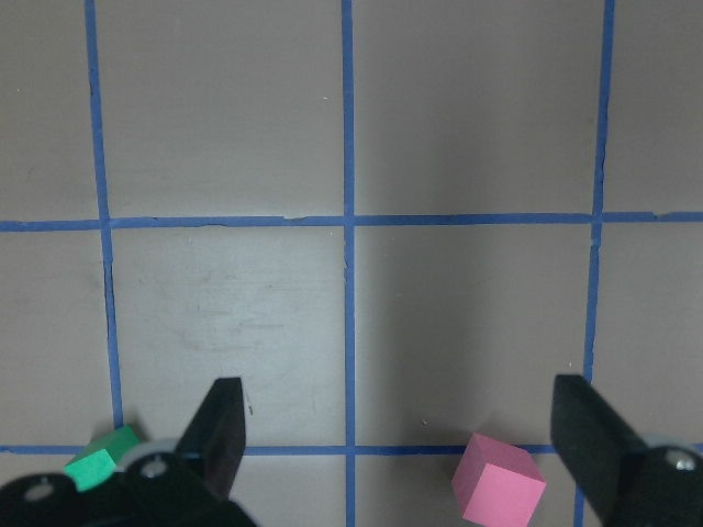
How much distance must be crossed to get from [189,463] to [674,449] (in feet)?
0.32

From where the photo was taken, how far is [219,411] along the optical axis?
0.403 feet

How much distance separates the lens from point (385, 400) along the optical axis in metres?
0.52

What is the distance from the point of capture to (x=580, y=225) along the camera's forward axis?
494 mm

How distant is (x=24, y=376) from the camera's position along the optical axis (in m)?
0.52

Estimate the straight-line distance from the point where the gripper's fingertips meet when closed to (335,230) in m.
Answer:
0.35

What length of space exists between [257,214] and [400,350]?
19.4 cm

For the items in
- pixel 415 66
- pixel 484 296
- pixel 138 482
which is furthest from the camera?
pixel 484 296

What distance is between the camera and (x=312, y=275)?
0.50 m

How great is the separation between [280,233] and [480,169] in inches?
7.88

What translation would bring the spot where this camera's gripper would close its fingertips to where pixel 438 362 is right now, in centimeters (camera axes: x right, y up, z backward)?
(6.7, -6.3, -35.5)

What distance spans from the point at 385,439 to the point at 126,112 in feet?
1.34

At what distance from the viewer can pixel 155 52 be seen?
0.47 metres

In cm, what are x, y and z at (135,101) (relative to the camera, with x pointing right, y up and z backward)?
(-21.0, 15.0, -48.0)

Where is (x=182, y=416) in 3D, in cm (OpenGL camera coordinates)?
(-18.2, -15.9, -52.5)

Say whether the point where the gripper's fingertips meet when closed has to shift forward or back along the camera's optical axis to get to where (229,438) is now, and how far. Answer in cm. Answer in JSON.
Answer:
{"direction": "back", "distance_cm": 3.1}

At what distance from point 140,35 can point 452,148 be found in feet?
1.01

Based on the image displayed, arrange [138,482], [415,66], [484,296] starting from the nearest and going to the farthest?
[138,482] → [415,66] → [484,296]

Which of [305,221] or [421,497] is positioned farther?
[421,497]

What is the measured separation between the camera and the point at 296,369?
51.7cm

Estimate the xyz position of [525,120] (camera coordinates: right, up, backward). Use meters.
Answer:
(0.154, 0.132, -0.480)

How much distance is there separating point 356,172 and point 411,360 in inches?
7.61

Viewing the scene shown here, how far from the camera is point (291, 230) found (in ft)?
1.63

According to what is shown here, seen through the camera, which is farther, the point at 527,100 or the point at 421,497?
the point at 421,497

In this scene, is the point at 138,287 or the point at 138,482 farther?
the point at 138,287

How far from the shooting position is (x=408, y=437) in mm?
526

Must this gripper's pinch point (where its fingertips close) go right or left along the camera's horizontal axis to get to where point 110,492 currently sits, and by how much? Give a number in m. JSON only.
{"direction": "left", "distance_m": 0.059}
